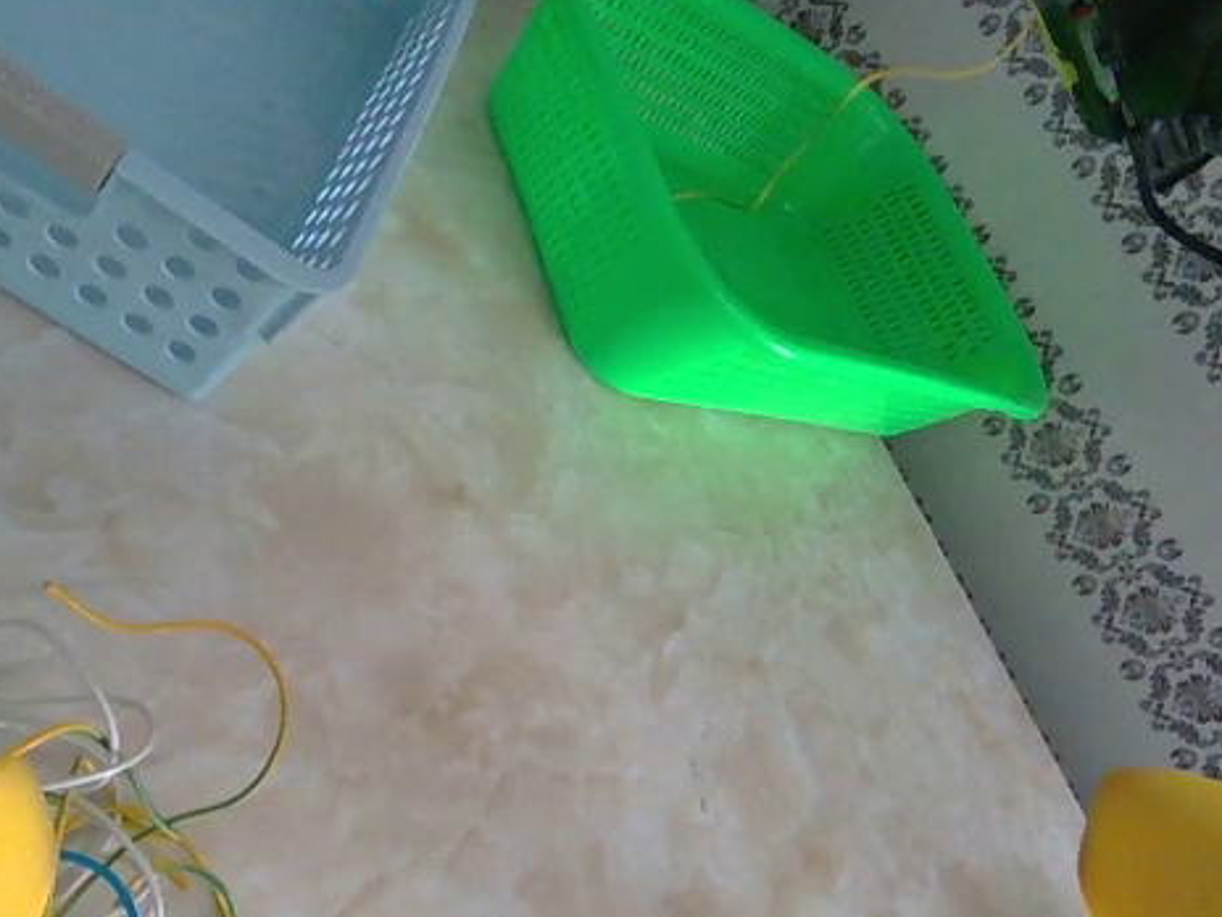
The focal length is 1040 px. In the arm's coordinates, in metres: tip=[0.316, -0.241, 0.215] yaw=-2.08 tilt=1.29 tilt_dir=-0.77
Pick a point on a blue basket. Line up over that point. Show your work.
Blue basket: at (119, 46)
Going straight down, the gripper lands: below the picture
Gap right in the picture ≈ -0.061 m
Gap up in the picture ≈ 0.327 m
Picture right, in the arm's axes = (cos(yaw), sin(yaw)) = (cos(-2.08), sin(-2.08)) = (-0.487, -0.873)
Picture up, in the arm's axes = (-sin(yaw), cos(yaw)) = (0.873, -0.487)
Move = gap right × picture right + gap up × picture up = -0.061 × (-0.487, -0.873) + 0.327 × (0.873, -0.487) = (0.315, -0.106) m
Goal = tip + move = (0.316, -0.241) + (0.315, -0.106) = (0.631, -0.347) m
Distance to move = √(0.315² + (-0.106)²) = 0.332 m
Lined up before the move (within 0.02 m)? 0.332 ≥ 0.02, so no
